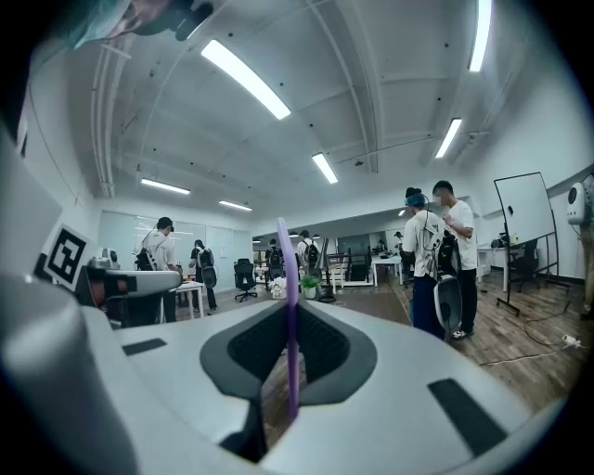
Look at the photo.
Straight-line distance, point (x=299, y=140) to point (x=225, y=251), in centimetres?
442.0
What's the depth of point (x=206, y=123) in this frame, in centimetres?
207.7
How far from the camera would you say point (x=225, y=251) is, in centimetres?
492.6
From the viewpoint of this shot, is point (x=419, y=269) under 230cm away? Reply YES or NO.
YES
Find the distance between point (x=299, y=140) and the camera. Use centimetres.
283.7
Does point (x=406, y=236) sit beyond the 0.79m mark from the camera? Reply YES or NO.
YES
